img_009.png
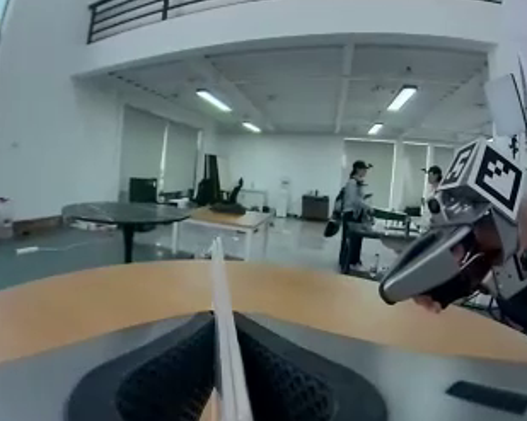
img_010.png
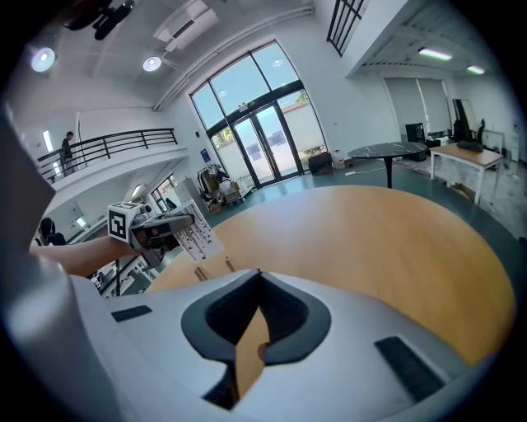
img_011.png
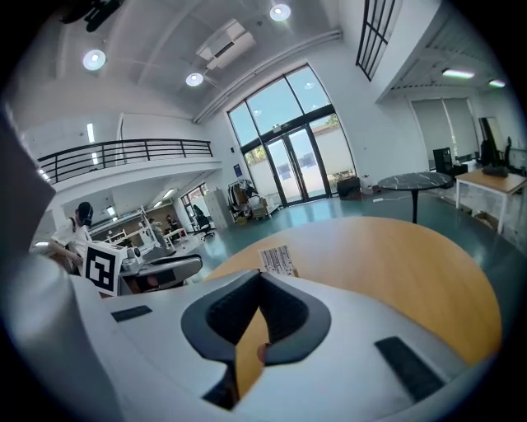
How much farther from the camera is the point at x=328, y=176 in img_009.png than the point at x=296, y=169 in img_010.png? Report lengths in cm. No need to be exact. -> 185
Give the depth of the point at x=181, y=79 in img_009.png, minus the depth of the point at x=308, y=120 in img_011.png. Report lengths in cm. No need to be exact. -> 68
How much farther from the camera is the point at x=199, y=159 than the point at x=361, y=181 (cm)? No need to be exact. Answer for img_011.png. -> 122
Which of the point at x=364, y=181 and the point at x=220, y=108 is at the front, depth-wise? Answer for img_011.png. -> point at x=364, y=181
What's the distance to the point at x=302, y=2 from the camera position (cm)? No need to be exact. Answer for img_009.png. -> 204
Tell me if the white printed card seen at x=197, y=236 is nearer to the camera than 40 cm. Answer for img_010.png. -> yes
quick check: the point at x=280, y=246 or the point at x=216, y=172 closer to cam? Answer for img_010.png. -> point at x=280, y=246
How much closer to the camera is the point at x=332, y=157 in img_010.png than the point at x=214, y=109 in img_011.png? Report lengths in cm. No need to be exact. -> 97
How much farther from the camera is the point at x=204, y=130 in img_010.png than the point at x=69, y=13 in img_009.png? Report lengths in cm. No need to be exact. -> 118
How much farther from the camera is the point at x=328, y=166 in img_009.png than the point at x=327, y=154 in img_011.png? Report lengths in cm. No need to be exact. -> 226
